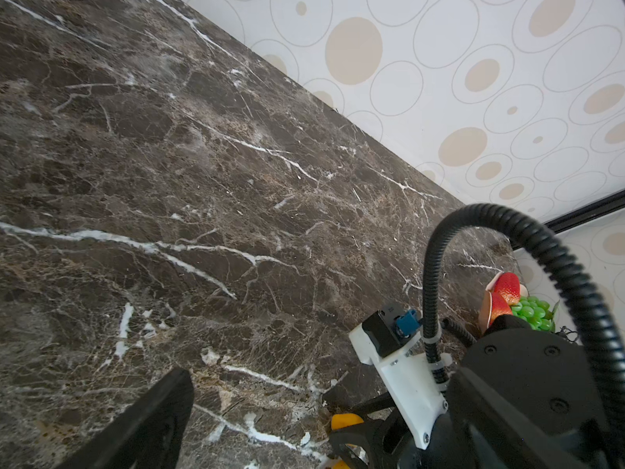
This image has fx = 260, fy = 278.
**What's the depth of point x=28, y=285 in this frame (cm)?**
20

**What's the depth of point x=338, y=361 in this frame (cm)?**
31

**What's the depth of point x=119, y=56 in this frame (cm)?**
32

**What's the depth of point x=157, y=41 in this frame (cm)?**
37

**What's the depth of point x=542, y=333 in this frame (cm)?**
14

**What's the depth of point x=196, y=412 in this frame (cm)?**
22

